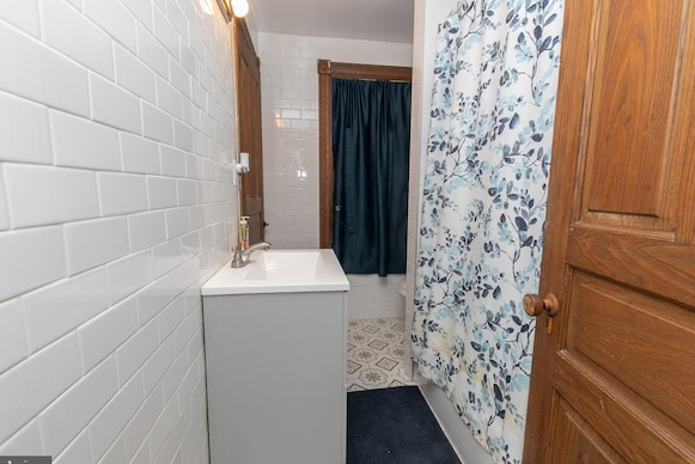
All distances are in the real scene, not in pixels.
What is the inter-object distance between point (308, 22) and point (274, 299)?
7.11ft

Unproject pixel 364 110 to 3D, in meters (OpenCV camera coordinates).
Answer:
(0.15, -1.05, 2.64)

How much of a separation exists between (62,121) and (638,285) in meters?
0.92

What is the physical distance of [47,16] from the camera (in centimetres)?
43

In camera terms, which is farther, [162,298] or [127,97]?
[162,298]

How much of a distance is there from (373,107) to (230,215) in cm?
174

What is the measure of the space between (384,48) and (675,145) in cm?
261

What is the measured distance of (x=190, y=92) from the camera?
3.15 feet

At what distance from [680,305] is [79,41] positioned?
1.00 m

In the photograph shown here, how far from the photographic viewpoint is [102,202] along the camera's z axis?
54 centimetres

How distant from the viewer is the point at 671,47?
1.46ft

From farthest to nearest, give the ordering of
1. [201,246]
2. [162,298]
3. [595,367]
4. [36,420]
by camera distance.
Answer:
[201,246] → [162,298] → [595,367] → [36,420]

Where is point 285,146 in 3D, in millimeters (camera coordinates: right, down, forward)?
(-524, -724, 2587)

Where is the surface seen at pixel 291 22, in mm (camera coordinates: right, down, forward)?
(-422, -1581, 2292)

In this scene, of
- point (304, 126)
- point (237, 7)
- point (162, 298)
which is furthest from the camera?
point (304, 126)

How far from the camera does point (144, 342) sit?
2.26ft

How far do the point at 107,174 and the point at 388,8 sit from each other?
2.23m

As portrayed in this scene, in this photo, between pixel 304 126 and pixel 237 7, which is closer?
pixel 237 7

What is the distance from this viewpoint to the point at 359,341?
2.48 meters

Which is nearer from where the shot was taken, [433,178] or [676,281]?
[676,281]

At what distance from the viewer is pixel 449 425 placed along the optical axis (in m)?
1.53

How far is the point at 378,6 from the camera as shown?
2.08 m

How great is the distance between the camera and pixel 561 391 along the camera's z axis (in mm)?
668
